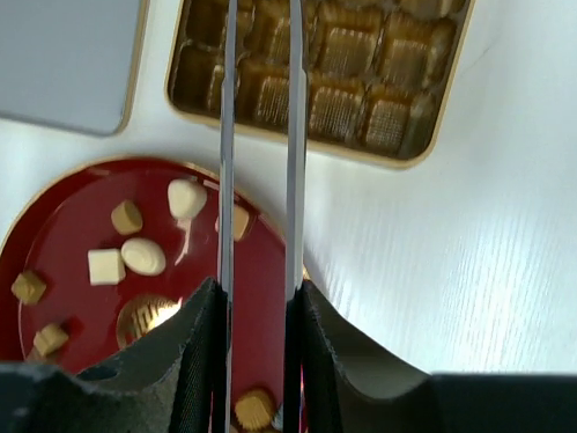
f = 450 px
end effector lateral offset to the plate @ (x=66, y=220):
Left 0.174 m.
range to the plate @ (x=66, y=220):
0.395 m.
